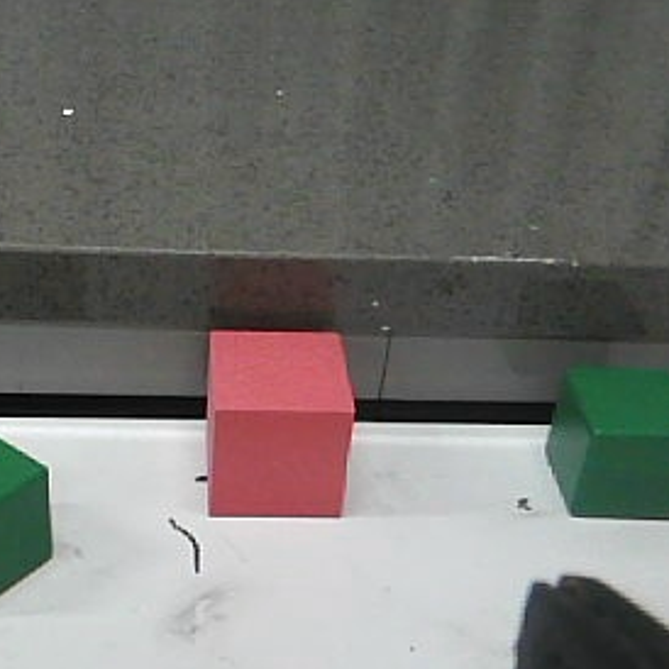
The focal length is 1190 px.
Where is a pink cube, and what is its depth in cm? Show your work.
Position in the image: (279, 391)
Endpoints: (280, 333), (280, 513)
Size in pixels = 513 − 333 = 180 px
True size ≈ 8.1 cm
Depth = focal length × true size ÷ size in pixels = 1190 × 8.1 ÷ 180 = 53.5 cm
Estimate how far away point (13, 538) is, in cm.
47.8
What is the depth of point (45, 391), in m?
0.586
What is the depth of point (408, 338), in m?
0.563
